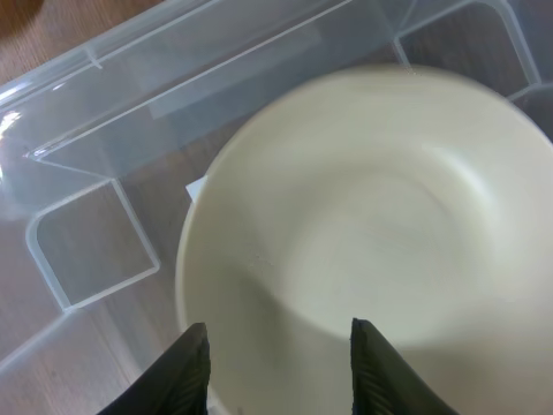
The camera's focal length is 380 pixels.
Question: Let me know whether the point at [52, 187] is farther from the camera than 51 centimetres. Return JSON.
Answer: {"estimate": false}

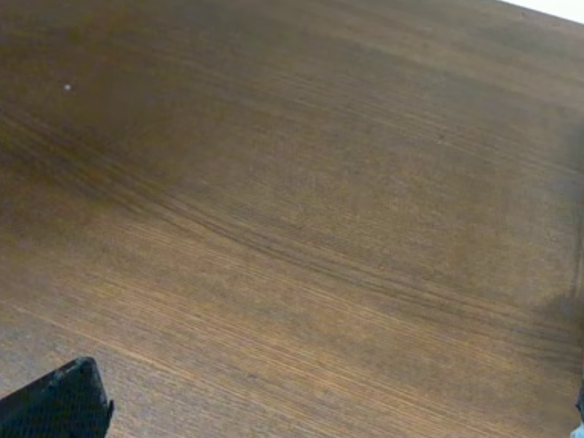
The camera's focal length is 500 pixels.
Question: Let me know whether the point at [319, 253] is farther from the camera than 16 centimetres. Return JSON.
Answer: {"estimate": true}

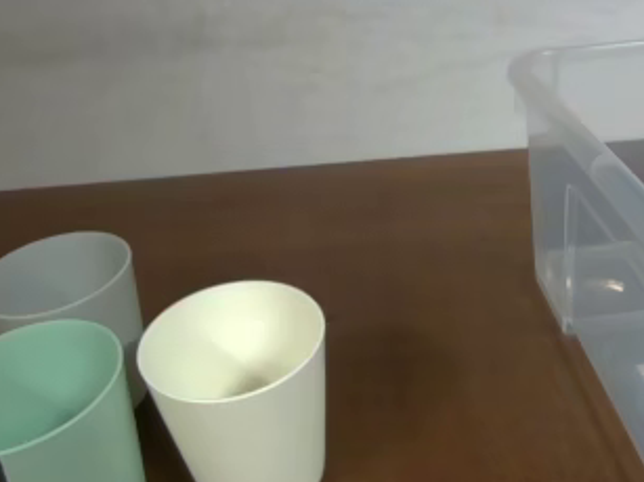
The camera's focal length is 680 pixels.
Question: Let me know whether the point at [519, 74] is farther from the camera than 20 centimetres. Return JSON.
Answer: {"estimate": true}

